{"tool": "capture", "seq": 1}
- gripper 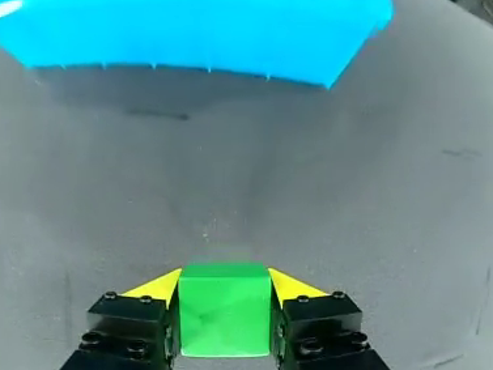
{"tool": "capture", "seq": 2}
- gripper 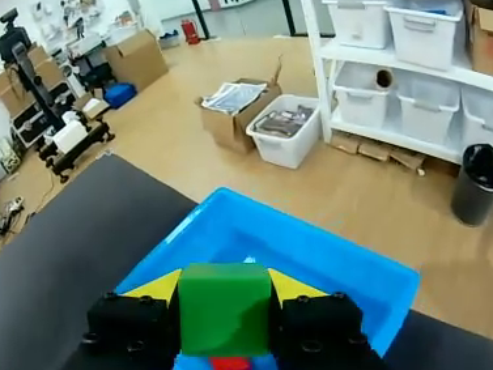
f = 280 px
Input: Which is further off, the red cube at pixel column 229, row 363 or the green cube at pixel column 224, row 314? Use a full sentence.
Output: Of the red cube at pixel column 229, row 363 and the green cube at pixel column 224, row 314, the more distant from the viewpoint is the red cube.
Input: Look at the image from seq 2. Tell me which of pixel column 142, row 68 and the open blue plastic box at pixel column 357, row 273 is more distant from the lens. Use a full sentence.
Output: Between pixel column 142, row 68 and the open blue plastic box at pixel column 357, row 273, the greater distance from the camera belongs to pixel column 142, row 68.
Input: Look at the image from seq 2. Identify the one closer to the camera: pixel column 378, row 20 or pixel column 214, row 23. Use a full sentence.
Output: Between pixel column 378, row 20 and pixel column 214, row 23, the one that comes first in depth is pixel column 378, row 20.
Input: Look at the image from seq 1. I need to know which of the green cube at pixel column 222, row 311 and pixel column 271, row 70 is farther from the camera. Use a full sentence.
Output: Of the two, the green cube at pixel column 222, row 311 and pixel column 271, row 70, the farther is pixel column 271, row 70.
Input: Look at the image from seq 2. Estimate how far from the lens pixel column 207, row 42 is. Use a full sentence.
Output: The range from the camera to pixel column 207, row 42 is 3509 millimeters.
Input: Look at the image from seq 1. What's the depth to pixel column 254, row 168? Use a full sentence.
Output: Pixel column 254, row 168 sits 142 millimeters from the camera.
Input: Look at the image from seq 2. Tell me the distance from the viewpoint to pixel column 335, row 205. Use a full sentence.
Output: Pixel column 335, row 205 appears at a camera distance of 1197 millimeters.
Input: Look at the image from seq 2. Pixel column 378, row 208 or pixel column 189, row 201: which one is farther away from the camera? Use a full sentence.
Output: Between pixel column 189, row 201 and pixel column 378, row 208, the one that lies farther from the camera is pixel column 378, row 208.
